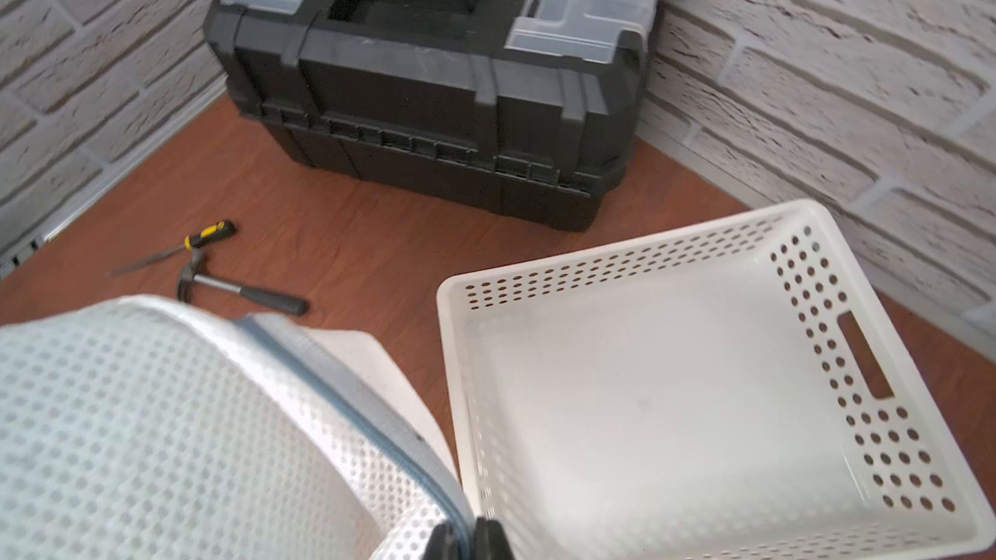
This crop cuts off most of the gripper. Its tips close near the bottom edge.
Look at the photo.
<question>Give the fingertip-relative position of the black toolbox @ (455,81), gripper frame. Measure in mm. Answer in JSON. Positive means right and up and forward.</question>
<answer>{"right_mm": -14, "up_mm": 100, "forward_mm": 307}</answer>
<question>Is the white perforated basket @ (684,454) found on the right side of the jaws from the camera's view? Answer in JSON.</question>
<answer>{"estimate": true}</answer>
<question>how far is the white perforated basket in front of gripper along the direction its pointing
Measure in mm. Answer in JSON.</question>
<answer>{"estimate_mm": 215}</answer>
